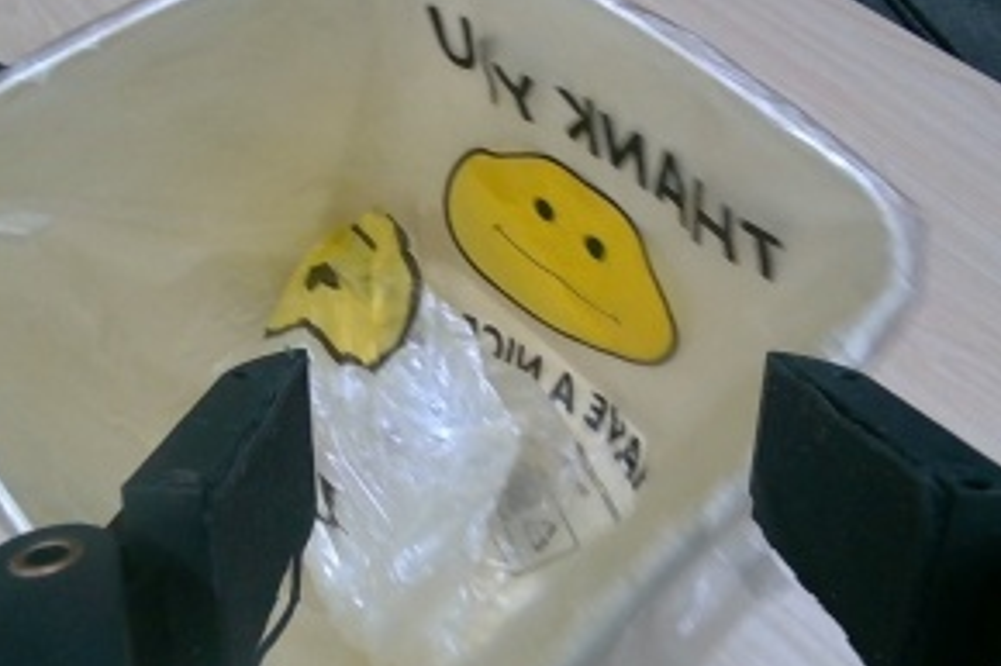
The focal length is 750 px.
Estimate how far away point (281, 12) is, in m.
0.192
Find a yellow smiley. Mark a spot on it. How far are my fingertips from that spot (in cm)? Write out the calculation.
Where the fingertips would meet: at (527, 395), depth ≈ 11.2 cm
Yellow smiley: at (547, 239), depth ≈ 23.4 cm
Ahead = object depth − fingertip depth = 23.4 − 11.2 = 12.2 cm
Right of the fingertips ≈ 1.6 cm
Down from the fingertips ≈ -4.1 cm
Total distance = √(ahead² + right² + down²) = √(12.2² + 1.6² + (-4.1)²) = 13.0 cm
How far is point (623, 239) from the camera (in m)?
0.211
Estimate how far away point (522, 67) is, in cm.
20.1
